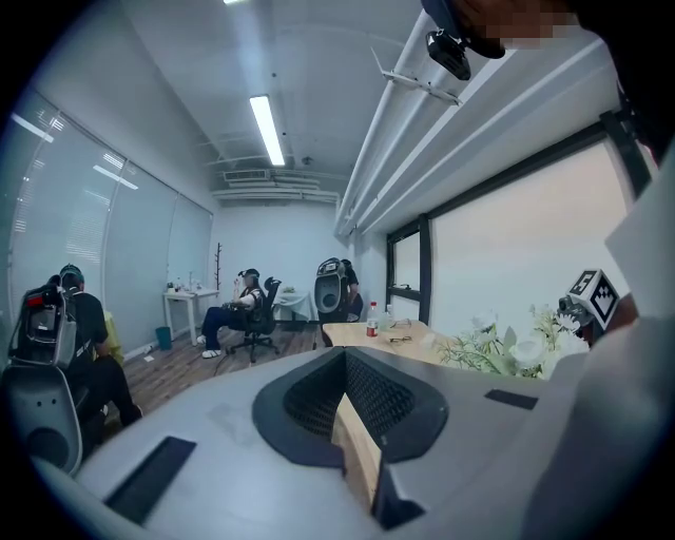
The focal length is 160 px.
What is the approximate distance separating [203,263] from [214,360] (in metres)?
2.06

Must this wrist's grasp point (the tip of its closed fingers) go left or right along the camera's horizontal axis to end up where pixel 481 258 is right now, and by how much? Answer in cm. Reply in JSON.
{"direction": "right", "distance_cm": 103.8}

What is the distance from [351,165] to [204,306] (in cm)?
403.3

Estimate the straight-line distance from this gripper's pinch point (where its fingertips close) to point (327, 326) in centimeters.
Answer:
106.2

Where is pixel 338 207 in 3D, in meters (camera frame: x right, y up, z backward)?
(-0.060, 1.282, -3.127)

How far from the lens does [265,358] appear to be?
5.898ft

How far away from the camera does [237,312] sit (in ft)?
5.83

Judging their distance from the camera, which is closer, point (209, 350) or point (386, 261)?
point (209, 350)

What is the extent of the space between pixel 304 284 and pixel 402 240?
6.748 feet

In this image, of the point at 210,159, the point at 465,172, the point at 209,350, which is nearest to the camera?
the point at 465,172

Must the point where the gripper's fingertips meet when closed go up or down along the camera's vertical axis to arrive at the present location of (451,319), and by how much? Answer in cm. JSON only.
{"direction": "down", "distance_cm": 38.5}

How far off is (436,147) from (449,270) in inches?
40.36

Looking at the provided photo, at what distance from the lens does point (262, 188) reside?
2.73 m

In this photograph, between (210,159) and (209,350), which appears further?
(210,159)

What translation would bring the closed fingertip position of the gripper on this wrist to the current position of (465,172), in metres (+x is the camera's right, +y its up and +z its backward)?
(0.790, 0.680, -0.663)

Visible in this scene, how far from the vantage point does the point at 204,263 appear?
2.65 m

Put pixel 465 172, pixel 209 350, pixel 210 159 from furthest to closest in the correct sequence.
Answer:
pixel 210 159 > pixel 209 350 > pixel 465 172

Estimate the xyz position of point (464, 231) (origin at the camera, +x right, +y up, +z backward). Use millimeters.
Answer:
(1027, 321, -1116)

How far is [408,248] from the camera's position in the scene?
200.6 centimetres

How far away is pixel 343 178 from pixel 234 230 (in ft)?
8.31

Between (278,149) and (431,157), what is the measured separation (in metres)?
1.89

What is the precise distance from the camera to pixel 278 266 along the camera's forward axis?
3148mm

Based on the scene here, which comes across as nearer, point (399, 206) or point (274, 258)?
point (399, 206)

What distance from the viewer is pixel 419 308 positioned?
67.17 inches

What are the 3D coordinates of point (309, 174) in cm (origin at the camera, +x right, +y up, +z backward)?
(-61.9, 188.6, -284.6)

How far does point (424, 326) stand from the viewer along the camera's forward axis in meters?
1.07

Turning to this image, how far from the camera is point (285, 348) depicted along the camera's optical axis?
2.12 m
